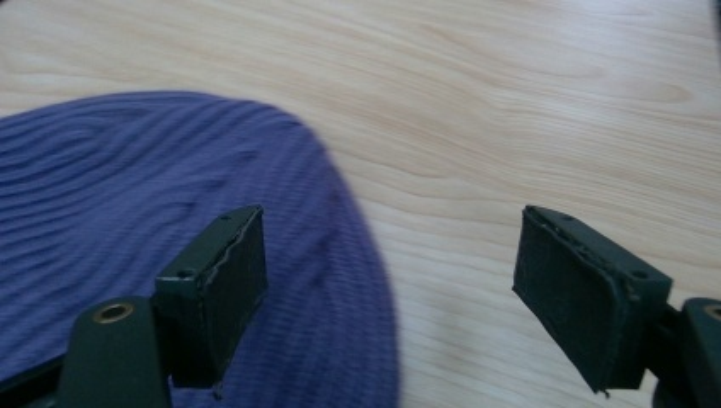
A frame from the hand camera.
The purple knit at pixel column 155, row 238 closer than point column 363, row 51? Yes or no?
Yes
